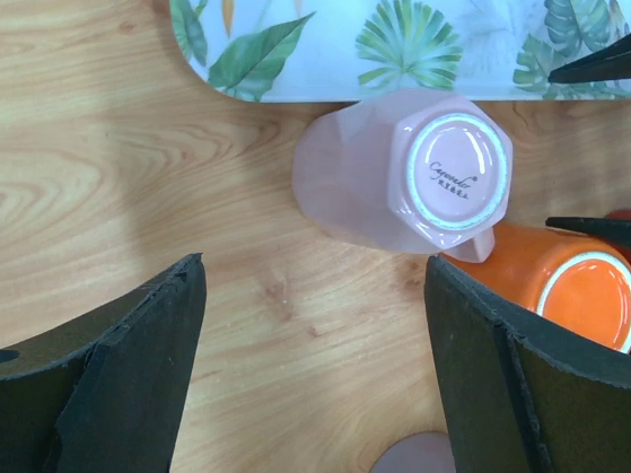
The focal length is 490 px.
If the orange mug @ x=553, y=270 is struck on the side facing away from the pink mug @ x=403, y=157, which way does it get knocked from the camera's view, right or left?
(a) left (b) right
a
After the wrist spins the camera half a turn around its viewing axis, where would the pink mug @ x=403, y=157 be relative to the orange mug @ x=553, y=270: right or left?
(a) right (b) left
a
